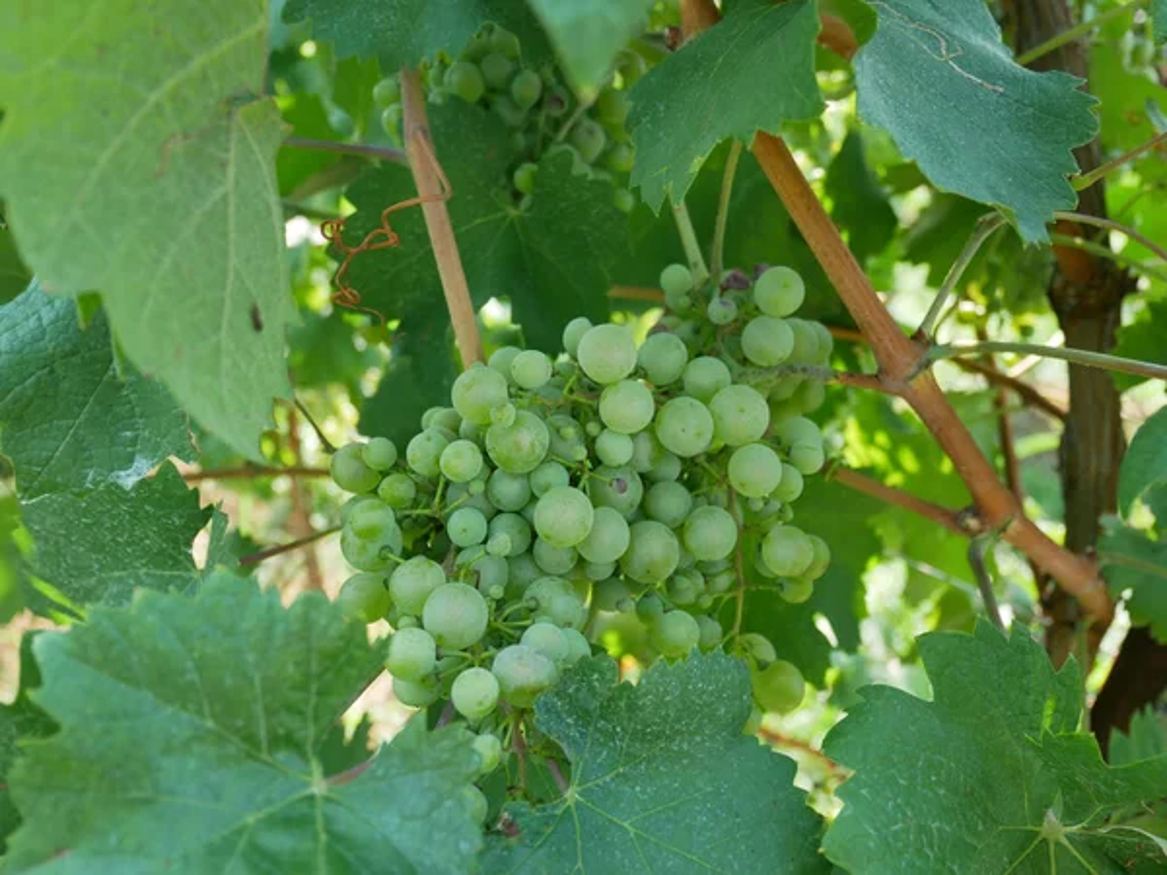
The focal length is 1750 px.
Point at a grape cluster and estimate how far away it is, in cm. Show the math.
Pixel: (592, 502)
Endpoints: (362, 619), (829, 350)
Span in pixels = √((829 − 362)² + (619 − 350)²) = 539 px
Physical span ≈ 12.6 cm
Depth = focal length × physical span / span in pixels = 1750 × 12.6 / 539 = 40.9 cm
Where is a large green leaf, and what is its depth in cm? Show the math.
Pixel: (117, 539)
Endpoints: (35, 551), (205, 524)
Span in pixels = √((205 − 35)² + (551 − 524)²) = 172 px
Physical span ≈ 4.2 cm
Depth = focal length × physical span / span in pixels = 1750 × 4.2 / 172 = 42.7 cm
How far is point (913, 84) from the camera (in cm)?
40.0
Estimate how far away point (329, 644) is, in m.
0.349
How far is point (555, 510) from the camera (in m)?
0.385
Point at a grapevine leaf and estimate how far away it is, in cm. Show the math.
Pixel: (493, 232)
Endpoints: (349, 199), (621, 253)
Span in pixels = √((621 − 349)² + (253 − 199)²) = 277 px
Physical span ≈ 8.4 cm
Depth = focal length × physical span / span in pixels = 1750 × 8.4 / 277 = 53.1 cm
